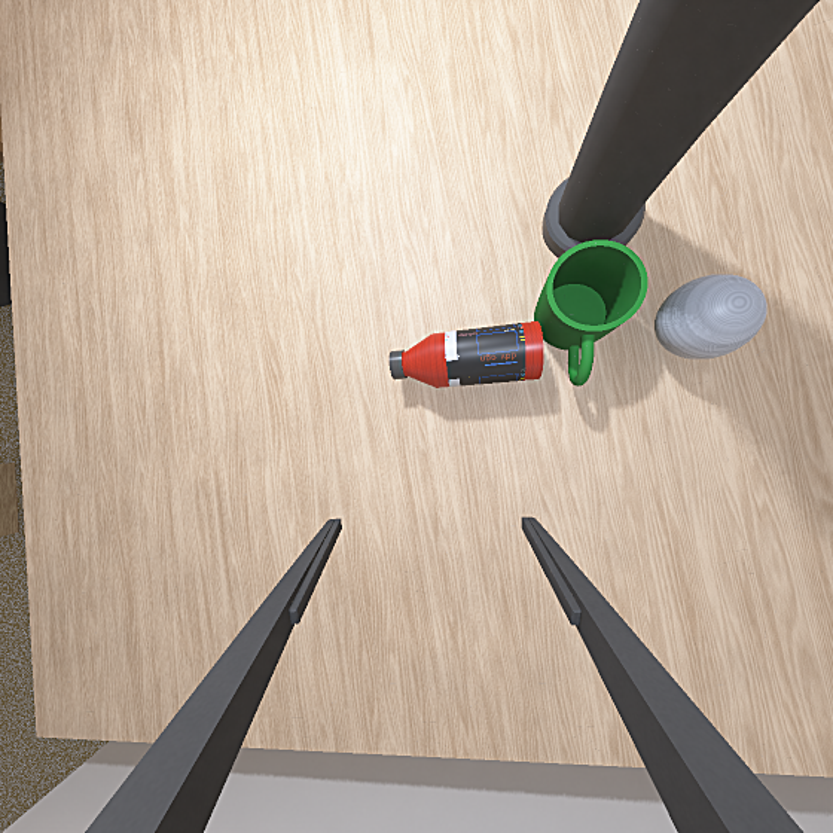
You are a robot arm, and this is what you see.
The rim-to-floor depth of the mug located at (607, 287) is 6.5 centimeters.
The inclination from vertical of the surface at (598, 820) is 0°.
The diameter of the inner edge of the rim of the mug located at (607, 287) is 6.6 centimeters.
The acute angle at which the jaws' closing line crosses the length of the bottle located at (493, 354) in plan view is 2°.
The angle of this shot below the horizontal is 79°.
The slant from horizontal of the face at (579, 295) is 0°.
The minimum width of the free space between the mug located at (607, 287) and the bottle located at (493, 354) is 0.5 centimeters.
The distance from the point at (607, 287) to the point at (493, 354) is 13.3 centimeters.
